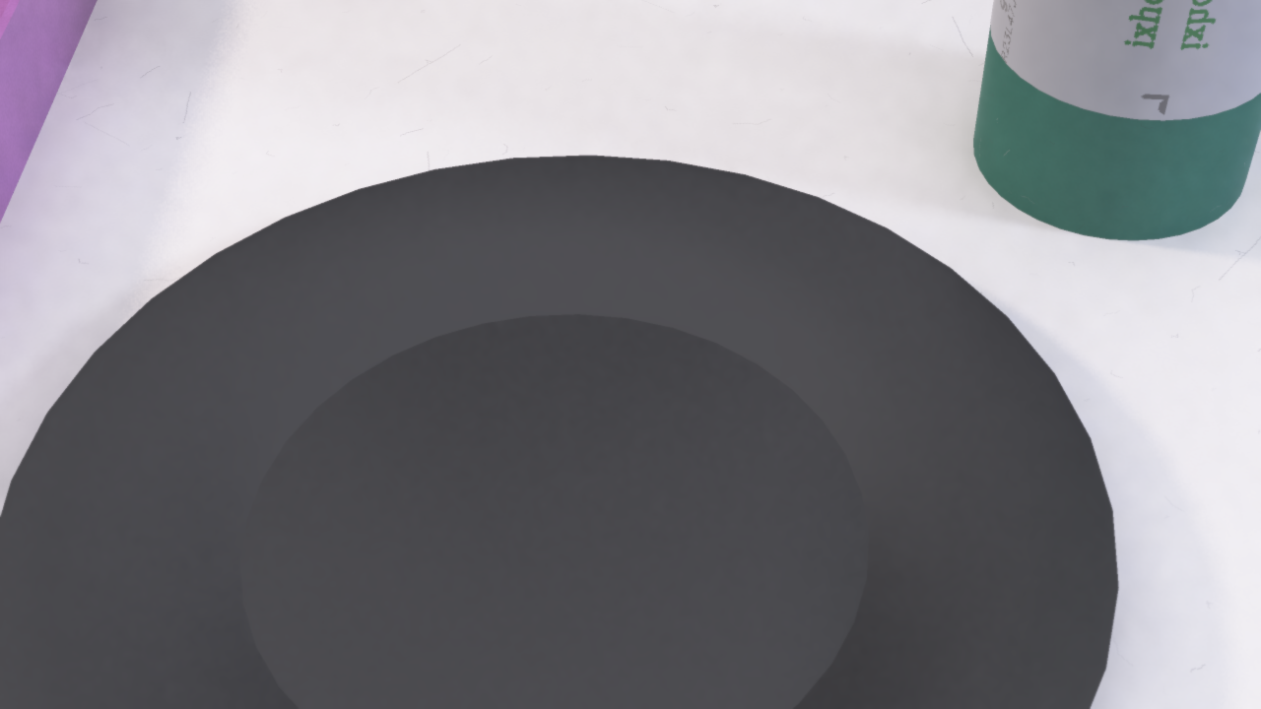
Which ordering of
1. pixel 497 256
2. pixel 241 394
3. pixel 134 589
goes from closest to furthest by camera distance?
pixel 134 589
pixel 241 394
pixel 497 256

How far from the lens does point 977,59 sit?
524 millimetres

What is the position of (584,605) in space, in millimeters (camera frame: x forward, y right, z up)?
(373, -10, -54)

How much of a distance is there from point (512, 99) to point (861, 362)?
154 mm

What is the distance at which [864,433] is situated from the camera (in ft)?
1.330

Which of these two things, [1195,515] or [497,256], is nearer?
[1195,515]

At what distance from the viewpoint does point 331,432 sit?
0.412 meters

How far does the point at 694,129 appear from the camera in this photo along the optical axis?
50.2cm

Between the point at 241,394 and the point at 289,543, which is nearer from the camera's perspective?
the point at 289,543

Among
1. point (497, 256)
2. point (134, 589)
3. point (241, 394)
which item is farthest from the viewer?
point (497, 256)

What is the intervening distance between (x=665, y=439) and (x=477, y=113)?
147 mm

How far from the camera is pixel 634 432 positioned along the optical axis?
1.345 ft

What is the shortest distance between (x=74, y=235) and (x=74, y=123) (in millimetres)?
53

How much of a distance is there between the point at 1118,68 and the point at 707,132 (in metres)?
0.124

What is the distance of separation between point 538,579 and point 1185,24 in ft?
0.670

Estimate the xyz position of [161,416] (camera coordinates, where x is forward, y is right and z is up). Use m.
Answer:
(0.407, -0.111, -0.015)

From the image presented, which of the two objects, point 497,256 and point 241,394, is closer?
point 241,394

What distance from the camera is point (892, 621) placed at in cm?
36.5

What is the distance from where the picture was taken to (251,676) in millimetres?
360

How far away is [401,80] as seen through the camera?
0.522 m

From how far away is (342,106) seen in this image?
0.513m

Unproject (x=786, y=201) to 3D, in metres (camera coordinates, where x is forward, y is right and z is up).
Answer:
(0.454, 0.041, 0.040)

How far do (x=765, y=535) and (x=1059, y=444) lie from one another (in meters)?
0.070
